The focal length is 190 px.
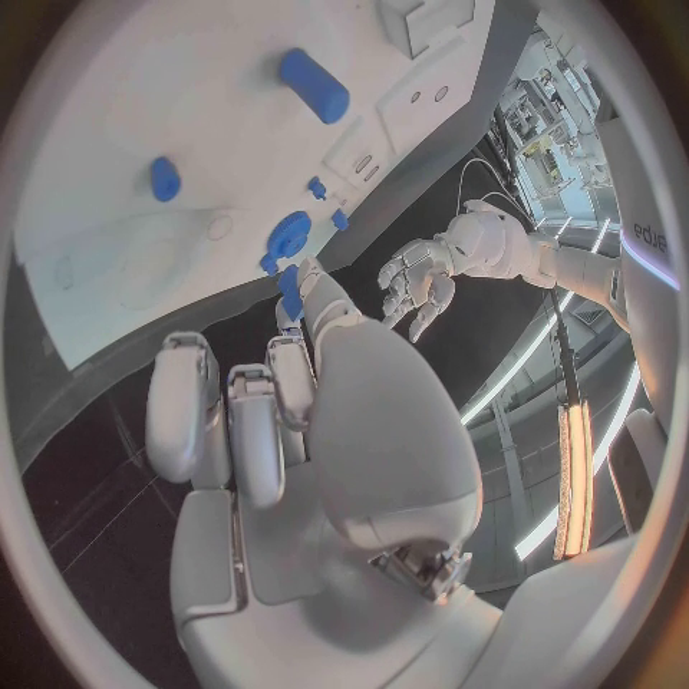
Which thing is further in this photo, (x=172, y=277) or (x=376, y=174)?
(x=376, y=174)

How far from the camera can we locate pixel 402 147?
207mm

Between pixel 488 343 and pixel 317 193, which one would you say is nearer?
pixel 317 193

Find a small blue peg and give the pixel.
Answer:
(292, 290)

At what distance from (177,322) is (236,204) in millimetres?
144

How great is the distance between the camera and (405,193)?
0.424 m

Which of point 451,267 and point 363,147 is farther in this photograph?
point 451,267

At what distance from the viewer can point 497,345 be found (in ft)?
3.560

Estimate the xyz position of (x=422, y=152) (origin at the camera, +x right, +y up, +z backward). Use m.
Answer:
(0.153, 0.277, -0.265)

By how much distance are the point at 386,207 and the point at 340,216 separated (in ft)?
0.754

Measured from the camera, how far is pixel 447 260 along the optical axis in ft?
0.860

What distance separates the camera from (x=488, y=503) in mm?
1774

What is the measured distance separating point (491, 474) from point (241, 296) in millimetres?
3209

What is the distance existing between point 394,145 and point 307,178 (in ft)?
0.407

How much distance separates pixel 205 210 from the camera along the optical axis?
0.107 meters

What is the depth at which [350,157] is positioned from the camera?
0.167 m

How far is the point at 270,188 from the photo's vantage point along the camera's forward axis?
14.0cm

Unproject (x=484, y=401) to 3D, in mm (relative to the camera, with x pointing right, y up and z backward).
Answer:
(1875, -591, -2019)
